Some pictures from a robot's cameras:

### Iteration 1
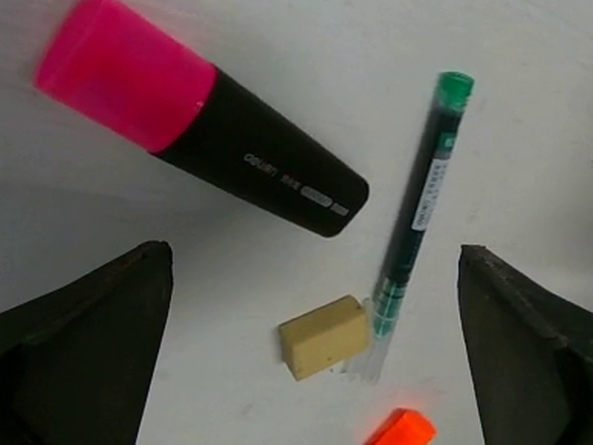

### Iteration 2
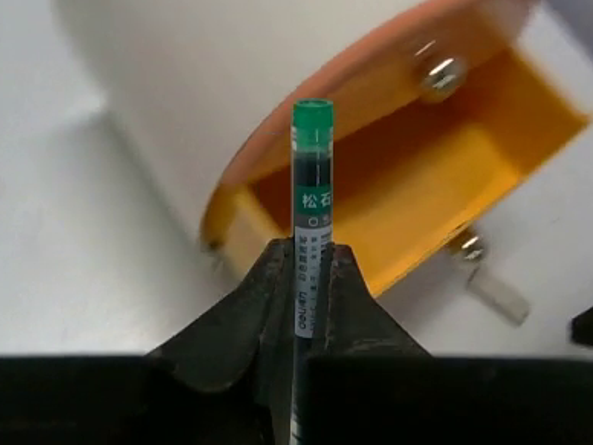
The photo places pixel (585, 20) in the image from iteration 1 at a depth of 0.211 m.
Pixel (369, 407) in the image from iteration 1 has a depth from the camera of 0.297 m.
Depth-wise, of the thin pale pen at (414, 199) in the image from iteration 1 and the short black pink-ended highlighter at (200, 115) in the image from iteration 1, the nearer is the short black pink-ended highlighter.
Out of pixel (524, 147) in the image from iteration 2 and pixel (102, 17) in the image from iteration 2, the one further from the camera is pixel (524, 147) in the image from iteration 2.
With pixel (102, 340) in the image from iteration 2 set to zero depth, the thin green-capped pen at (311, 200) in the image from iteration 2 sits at -0.270 m.
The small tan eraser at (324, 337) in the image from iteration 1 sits 0.228 m from the camera.
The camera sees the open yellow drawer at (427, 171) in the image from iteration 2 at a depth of 0.399 m.
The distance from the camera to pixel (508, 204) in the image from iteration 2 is 0.528 m.
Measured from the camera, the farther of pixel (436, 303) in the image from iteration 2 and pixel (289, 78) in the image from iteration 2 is pixel (436, 303) in the image from iteration 2.
